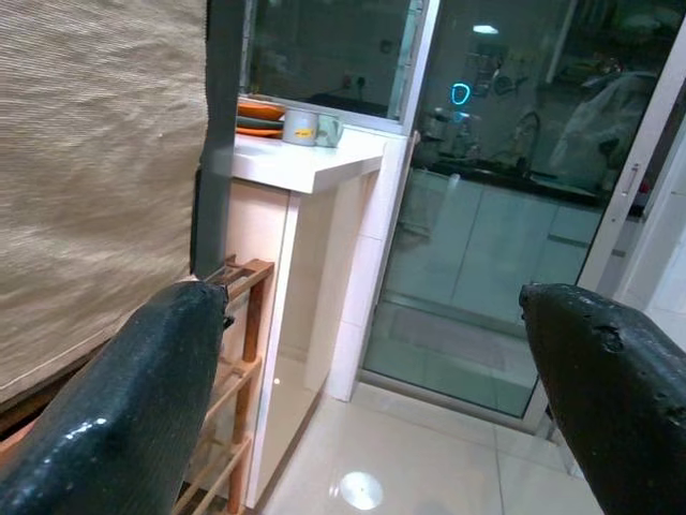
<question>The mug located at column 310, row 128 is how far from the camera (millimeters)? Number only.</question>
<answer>969</answer>
